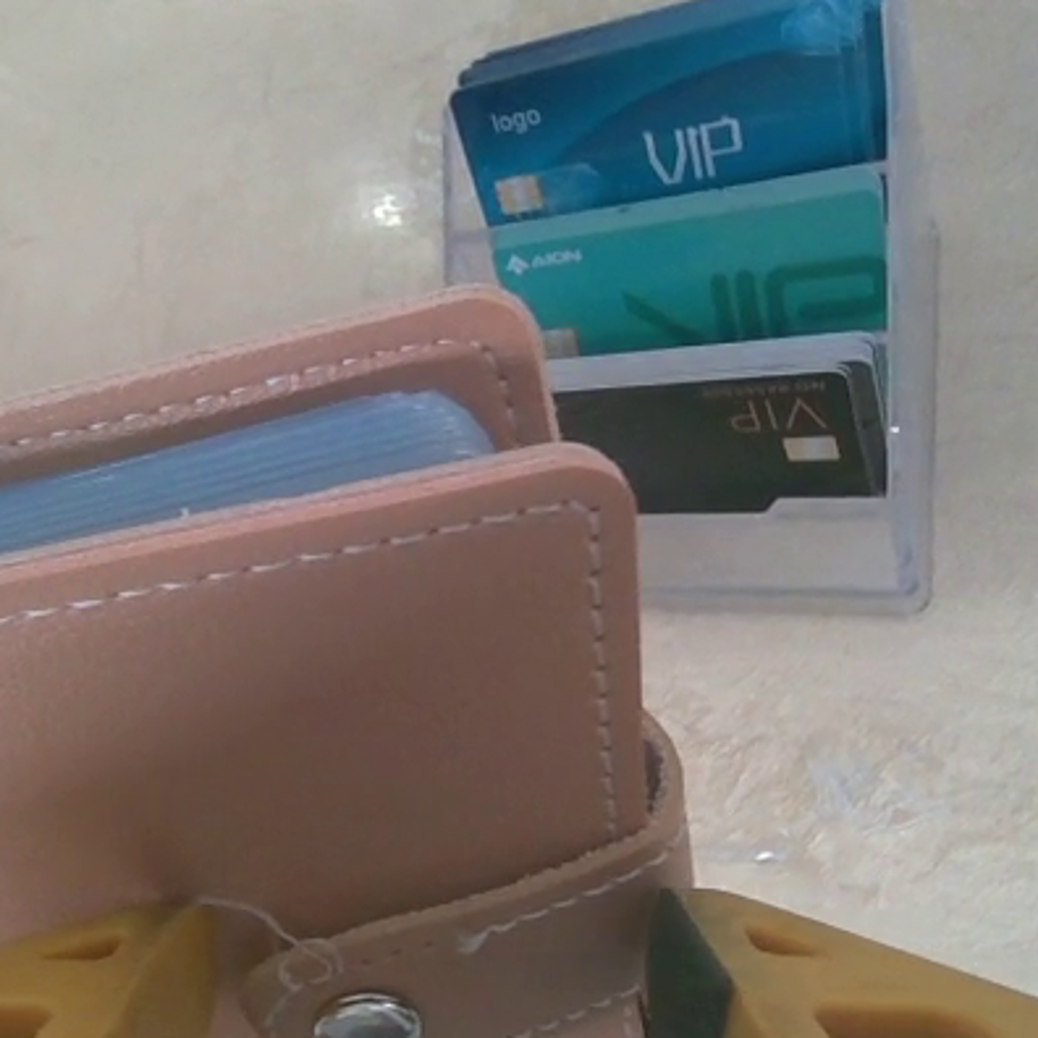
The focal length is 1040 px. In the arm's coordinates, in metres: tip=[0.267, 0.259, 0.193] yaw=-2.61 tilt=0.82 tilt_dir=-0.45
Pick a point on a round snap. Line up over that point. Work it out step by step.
Round snap: at (365, 1031)
Going straight down, the gripper lands at: (434, 940)
Error right in the image ~ -0.006 m
Error up in the image ~ -0.008 m
Image right, in the arm's axes = (cos(yaw), sin(yaw)) = (cos(-2.61), sin(-2.61)) = (-0.862, -0.507)
Image up, in the arm's axes = (-sin(yaw), cos(yaw)) = (0.507, -0.862)
Move = error right * image right + error up * image up = -0.006 * (-0.862, -0.507) + (-0.008) * (0.507, -0.862) = (0.001, 0.010) m
New position = tip + move = (0.267, 0.259) + (0.001, 0.010) = (0.268, 0.269) m
Distance to move = sqrt(0.001**2 + 0.010**2) = 0.010 m
Lined up to begin with (within 0.02 m)? 0.010 < 0.02, so yes
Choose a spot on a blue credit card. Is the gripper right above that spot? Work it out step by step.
Blue credit card: at (743, 87)
Going straight down, the gripper lands at: (434, 940)
Error right in the image ~ 0.006 m
Error up in the image ~ 0.154 m
Image right, in the arm's axes = (cos(yaw), sin(yaw)) = (cos(-2.61), sin(-2.61)) = (-0.862, -0.507)
Image up, in the arm's axes = (-sin(yaw), cos(yaw)) = (0.507, -0.862)
Move = error right * image right + error up * image up = 0.006 * (-0.862, -0.507) + 0.154 * (0.507, -0.862) = (0.073, -0.136) m
New position = tip + move = (0.267, 0.259) + (0.073, -0.136) = (0.340, 0.123) m
Distance to move = sqrt(0.073**2 + (-0.136)**2) = 0.154 m
Lined up (within 0.02 m)? 0.154 >= 0.02, so no
